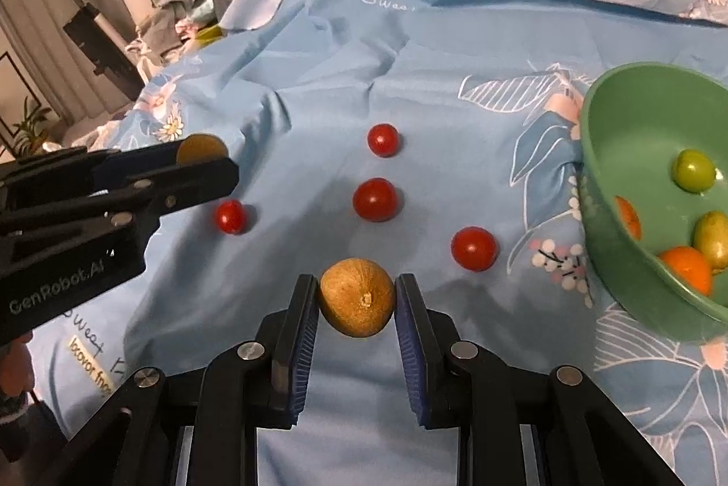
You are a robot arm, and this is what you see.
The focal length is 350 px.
Width-wise, the red tomato at (376, 197) comes in at 31 mm.
Of the pair the blue flowered cloth at (481, 63) and the green bowl at (643, 112), the one farther out is the blue flowered cloth.
